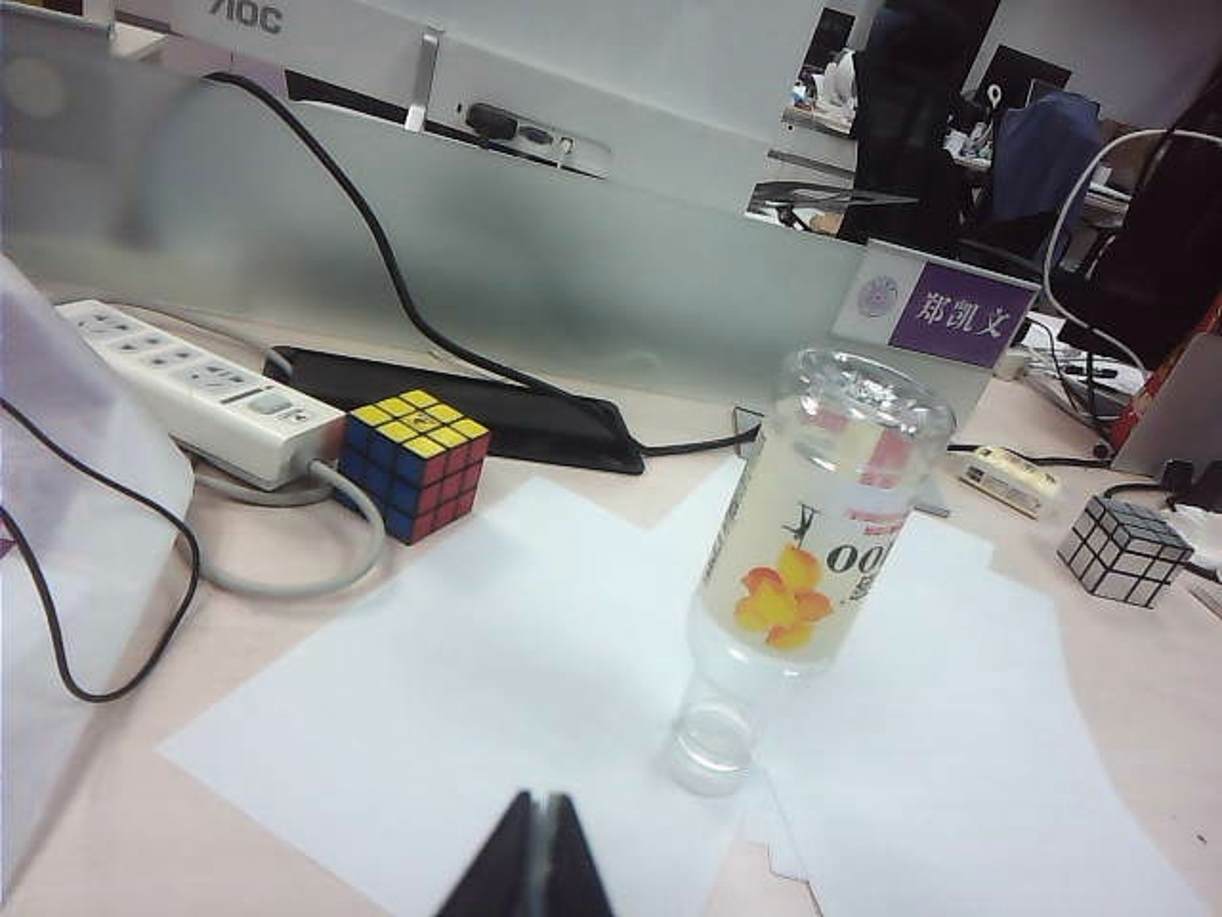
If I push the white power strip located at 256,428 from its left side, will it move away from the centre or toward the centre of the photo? toward the centre
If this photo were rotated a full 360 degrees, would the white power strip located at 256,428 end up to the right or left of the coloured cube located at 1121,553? left
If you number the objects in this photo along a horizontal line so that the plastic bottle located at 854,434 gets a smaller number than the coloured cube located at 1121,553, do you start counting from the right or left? left
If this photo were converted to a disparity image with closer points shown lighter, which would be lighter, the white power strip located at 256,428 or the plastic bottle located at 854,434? the plastic bottle
